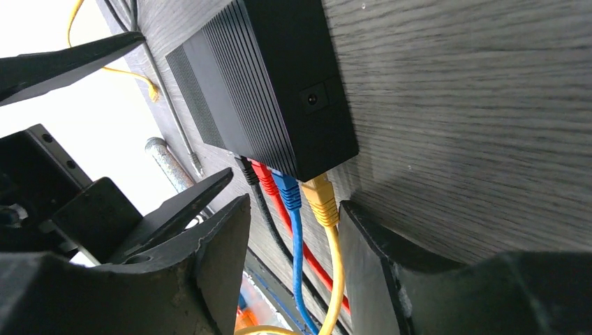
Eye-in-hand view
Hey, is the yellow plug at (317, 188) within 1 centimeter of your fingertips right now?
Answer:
no
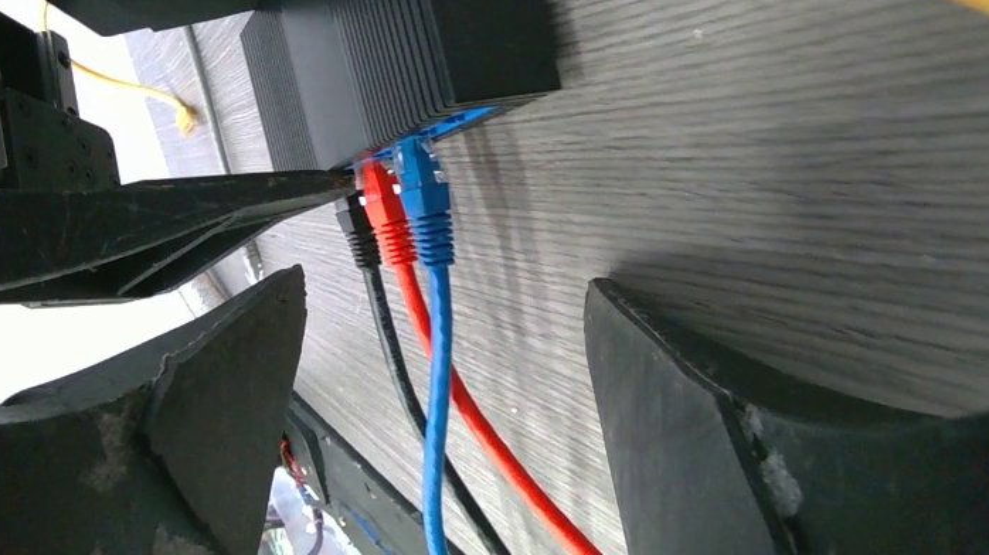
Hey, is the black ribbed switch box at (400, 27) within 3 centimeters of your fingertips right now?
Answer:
no
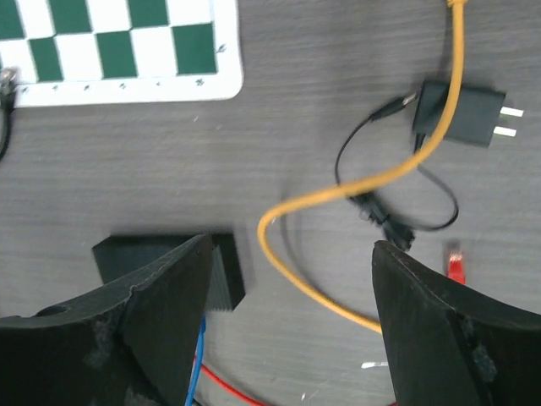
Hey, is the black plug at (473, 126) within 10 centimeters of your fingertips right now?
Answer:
no
